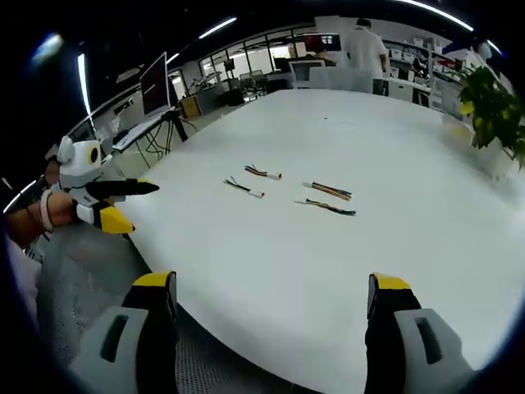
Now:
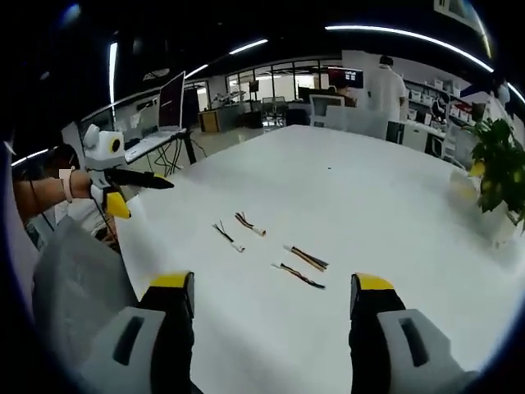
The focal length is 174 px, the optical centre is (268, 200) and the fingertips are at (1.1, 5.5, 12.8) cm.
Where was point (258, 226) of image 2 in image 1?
[273, 171]
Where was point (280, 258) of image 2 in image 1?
[302, 194]
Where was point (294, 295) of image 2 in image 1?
[327, 225]
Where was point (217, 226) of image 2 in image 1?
[229, 181]
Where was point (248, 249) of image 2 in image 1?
[268, 194]
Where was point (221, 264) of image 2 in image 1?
[243, 212]
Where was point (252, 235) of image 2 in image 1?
[268, 181]
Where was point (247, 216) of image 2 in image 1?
[257, 166]
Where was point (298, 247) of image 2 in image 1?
[318, 183]
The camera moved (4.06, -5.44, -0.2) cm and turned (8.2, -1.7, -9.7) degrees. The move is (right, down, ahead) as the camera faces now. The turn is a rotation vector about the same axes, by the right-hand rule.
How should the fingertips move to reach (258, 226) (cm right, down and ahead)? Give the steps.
Match in image 1: (273, 171)
Lens distortion: small
Without the rotation = (273, 171) rotated by (-8.2, 1.7, 9.7) degrees = (281, 198)
Disparity in y = 198 - 226 = -28 px
Pixels from centre = 198 - 200 = -2 px
Depth = (focal length * move down - pixels from centre * move ahead) / disparity = (174 * (-5.44) - (-2) * (-0.2)) / (-28) = (-946.56 - 0.4) / (-28) = -946.96 / (-28) = 33.8 cm
Right of the camera = (x - centre x) * depth / focal length = (258 - 268) * 33.8 / 174 = -1.9 cm
Down from the camera = (y - centre y) * depth / focal length = (226 - 200) * 33.8 / 174 = 5.1 cm
From the fingertips = (right, down, depth) - fingertips = (-1.9, 5.1, 33.8) - (1.1, 5.5, 12.8) = (-3.0, -0.4, 21.0) cm
If I closed now, would that point be between the fingertips? no
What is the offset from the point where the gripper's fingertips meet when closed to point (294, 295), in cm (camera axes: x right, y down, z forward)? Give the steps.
Match in image 1: (327, 225)
Lens distortion: noticeable, but triangulation still works here
Without the rotation = (327, 225) rotated by (-8.2, 1.7, 9.7) degrees = (328, 262)
Disparity in x = 328 - 294 = 34 px
Pixels from centre = 328 - 268 = 60 px
Depth = (focal length * move right - pixels from centre * move ahead) / disparity = (174 * 4.06 - 60 * (-0.2)) / 34 = (706.44 - (-12)) / 34 = 718.44 / 34 = 21.1 cm
Right of the camera: about 3.5 cm
Down from the camera: about 13.1 cm
From the fingertips = (right, down, depth) - fingertips = (3.5, 13.1, 21.1) - (1.1, 5.5, 12.8) = (2.4, 7.6, 8.3) cm
If I closed now, would that point be between the fingertips? no
